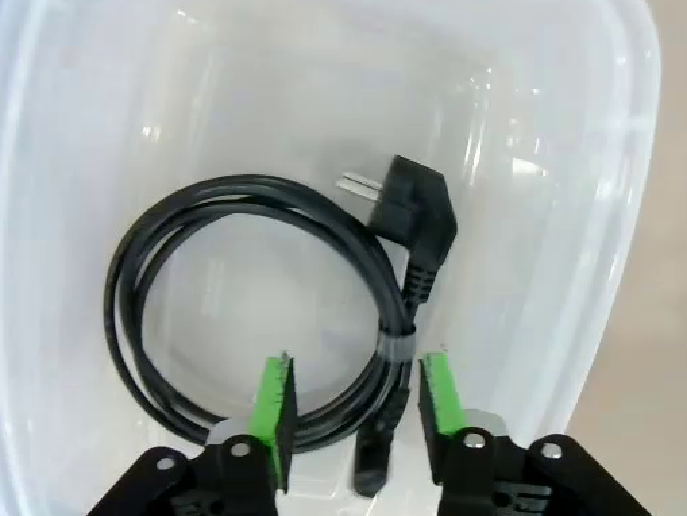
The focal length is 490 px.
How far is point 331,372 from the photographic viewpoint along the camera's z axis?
0.851 ft

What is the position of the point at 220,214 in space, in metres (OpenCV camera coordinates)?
(-0.057, -0.020, 0.223)

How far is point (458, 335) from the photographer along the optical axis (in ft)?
0.88

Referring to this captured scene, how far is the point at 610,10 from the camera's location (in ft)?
0.41

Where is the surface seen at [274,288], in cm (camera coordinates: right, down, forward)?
(-3.5, 1.6, 24.8)

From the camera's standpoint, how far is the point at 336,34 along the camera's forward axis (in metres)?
0.21

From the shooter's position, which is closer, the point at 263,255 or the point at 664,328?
the point at 263,255

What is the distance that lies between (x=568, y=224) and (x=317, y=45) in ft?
0.47

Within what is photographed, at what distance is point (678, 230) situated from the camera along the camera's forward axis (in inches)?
10.23

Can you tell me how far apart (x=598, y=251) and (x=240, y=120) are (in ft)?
0.56

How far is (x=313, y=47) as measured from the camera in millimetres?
219

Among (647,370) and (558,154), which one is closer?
(558,154)

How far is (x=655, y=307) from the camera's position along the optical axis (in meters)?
0.27

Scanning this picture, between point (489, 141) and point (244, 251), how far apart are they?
0.14 metres

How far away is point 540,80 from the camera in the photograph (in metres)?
0.18

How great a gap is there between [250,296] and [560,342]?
15.5 centimetres

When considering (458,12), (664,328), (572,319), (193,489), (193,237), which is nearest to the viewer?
(193,489)
